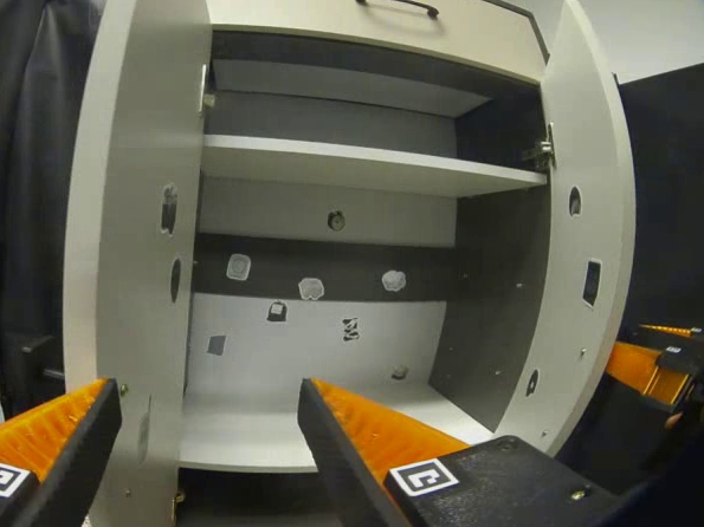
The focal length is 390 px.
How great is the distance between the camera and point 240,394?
2.050ft

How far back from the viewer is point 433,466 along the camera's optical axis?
8.5 centimetres

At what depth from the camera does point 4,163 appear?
1.361 feet

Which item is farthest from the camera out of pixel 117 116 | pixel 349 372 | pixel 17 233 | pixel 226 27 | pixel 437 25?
pixel 349 372

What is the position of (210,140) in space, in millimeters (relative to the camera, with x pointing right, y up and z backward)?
(-145, 149, -358)

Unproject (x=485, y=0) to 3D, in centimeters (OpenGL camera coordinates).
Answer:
(25.1, 40.7, -41.2)

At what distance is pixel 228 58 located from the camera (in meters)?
0.402

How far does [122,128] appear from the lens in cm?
11.1

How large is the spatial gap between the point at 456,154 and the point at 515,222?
22.5cm

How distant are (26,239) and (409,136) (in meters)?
0.736

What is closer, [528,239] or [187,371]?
[528,239]

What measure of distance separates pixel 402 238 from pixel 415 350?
249 millimetres

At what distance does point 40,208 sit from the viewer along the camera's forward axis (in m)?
0.491

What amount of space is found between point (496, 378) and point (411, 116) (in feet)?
1.743

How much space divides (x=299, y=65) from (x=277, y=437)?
60.0 cm

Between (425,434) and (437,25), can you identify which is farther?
(437,25)

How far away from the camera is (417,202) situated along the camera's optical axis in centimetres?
69.6

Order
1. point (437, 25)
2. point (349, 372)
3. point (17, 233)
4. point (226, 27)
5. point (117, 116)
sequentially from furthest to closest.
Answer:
point (349, 372), point (17, 233), point (437, 25), point (226, 27), point (117, 116)

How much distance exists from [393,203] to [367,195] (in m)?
0.053

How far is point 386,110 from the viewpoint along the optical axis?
65.1cm

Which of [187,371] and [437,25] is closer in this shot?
[437,25]

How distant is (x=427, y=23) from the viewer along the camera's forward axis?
0.384m

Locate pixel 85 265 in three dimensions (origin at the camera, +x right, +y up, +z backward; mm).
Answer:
(-86, -3, -102)
